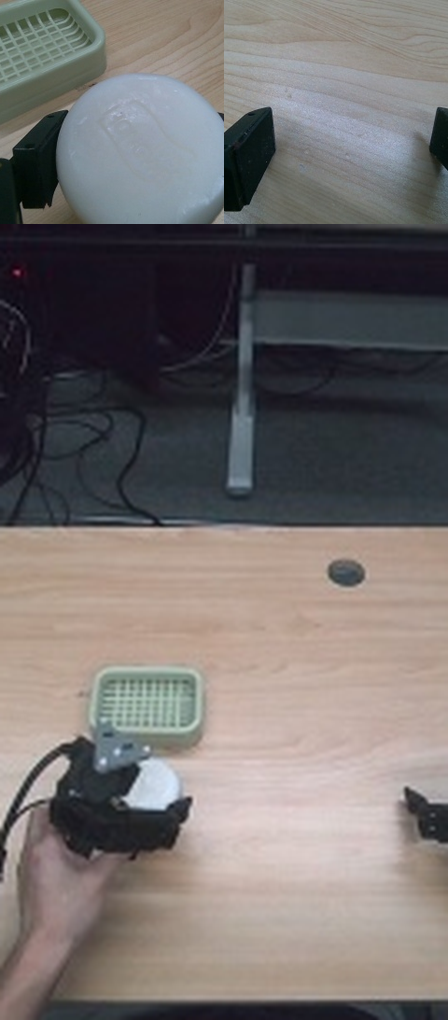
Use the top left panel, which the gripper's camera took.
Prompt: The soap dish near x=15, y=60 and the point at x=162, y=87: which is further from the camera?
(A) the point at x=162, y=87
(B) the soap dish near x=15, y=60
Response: (B) the soap dish near x=15, y=60

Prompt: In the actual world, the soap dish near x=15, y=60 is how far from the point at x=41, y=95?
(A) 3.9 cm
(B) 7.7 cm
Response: (A) 3.9 cm

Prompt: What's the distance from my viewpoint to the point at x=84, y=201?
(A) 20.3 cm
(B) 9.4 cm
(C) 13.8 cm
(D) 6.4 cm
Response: (D) 6.4 cm

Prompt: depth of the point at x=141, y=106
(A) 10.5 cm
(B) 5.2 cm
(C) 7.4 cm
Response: (C) 7.4 cm

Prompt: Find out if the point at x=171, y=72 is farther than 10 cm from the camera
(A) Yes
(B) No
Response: (A) Yes

